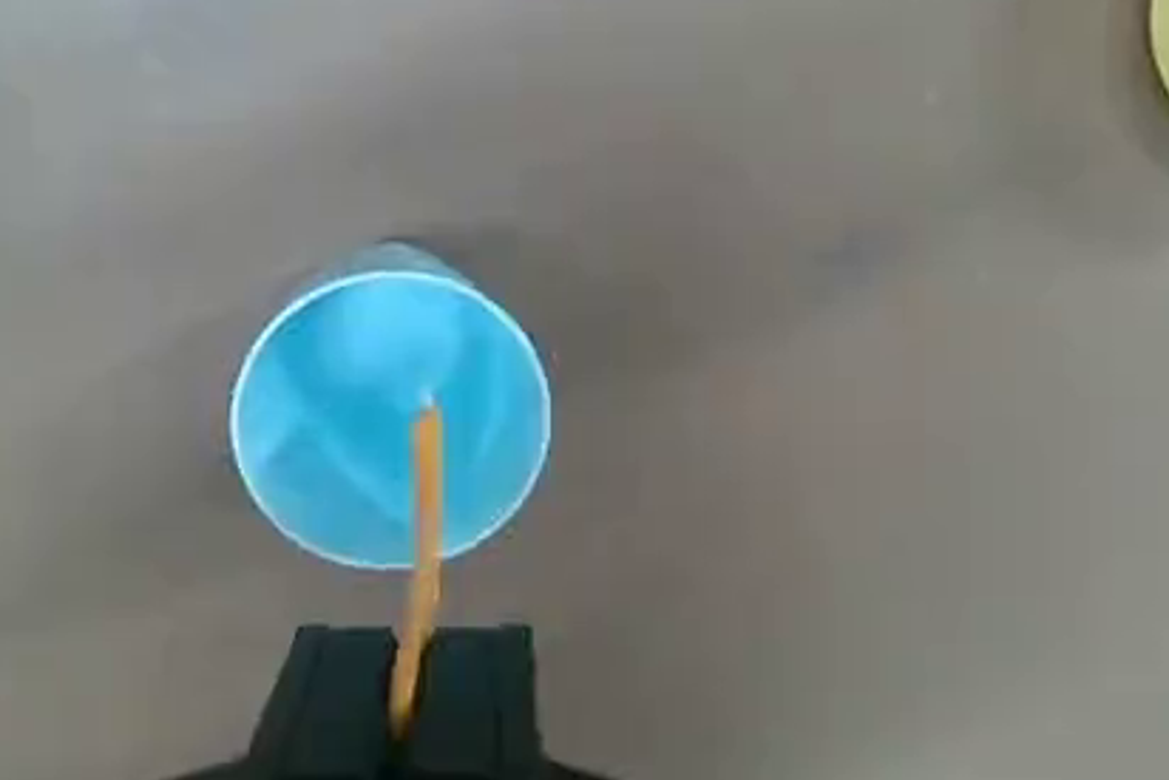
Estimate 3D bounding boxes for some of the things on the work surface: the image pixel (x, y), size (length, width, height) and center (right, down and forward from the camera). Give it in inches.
1. blue cup: [324, 404], [2.9, 2.7, 3.1], [-2.1, 0.0, 11.8] in

